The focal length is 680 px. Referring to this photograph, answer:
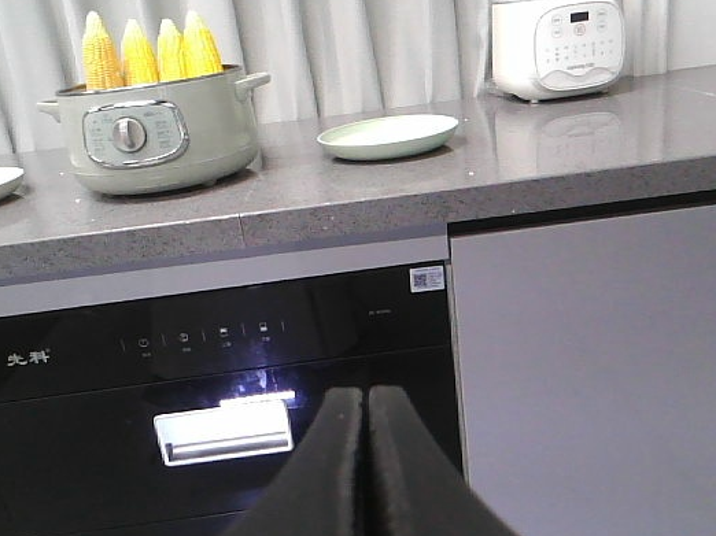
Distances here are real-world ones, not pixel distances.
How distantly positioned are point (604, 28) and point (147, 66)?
0.712 meters

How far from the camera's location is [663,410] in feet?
2.835

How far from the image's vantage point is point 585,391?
0.850 metres

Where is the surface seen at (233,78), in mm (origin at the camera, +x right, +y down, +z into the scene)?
(-158, -241, 869)

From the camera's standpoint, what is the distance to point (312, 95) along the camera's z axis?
1334 mm

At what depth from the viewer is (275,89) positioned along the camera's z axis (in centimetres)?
133.7

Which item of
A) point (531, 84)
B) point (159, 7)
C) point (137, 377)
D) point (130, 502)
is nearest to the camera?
point (137, 377)

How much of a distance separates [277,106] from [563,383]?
31.47 inches

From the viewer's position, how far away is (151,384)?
2.740 feet

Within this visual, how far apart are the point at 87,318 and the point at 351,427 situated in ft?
2.519

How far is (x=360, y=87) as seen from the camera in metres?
1.328

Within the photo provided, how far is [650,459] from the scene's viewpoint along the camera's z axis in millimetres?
893

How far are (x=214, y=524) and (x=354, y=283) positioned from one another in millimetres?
396

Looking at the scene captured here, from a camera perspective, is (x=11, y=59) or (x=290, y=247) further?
(x=11, y=59)

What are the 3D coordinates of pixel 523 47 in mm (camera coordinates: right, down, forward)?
(273, -366, 1129)

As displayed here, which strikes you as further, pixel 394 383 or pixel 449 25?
pixel 449 25

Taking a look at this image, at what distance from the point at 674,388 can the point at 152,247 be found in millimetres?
652

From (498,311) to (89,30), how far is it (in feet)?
2.121

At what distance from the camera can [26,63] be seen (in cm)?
129.8

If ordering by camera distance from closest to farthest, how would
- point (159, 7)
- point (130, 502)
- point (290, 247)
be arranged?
point (290, 247), point (130, 502), point (159, 7)

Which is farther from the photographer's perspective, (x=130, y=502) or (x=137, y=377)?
(x=130, y=502)

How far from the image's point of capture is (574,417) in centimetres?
86.4

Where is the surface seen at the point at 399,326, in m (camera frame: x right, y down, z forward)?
(0.050, 0.071, 0.818)
